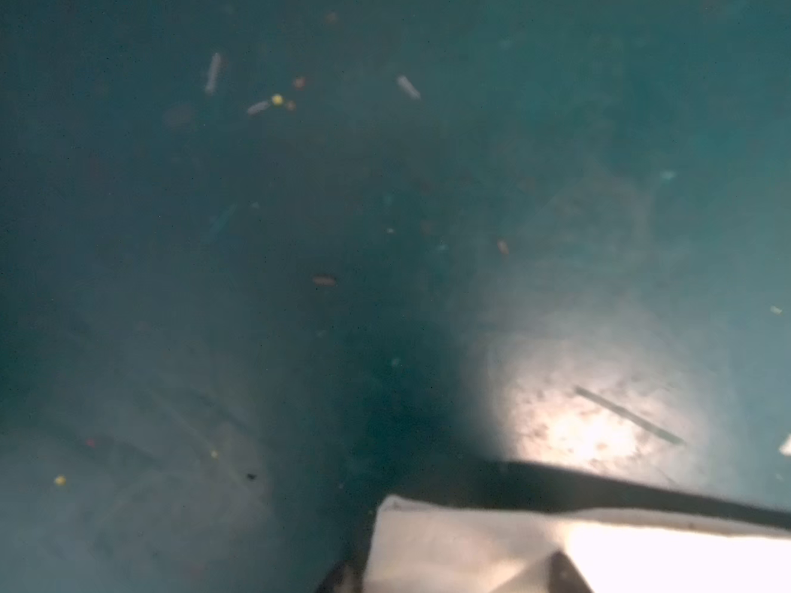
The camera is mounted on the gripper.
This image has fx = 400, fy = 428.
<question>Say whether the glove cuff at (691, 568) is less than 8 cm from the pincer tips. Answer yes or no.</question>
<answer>yes</answer>
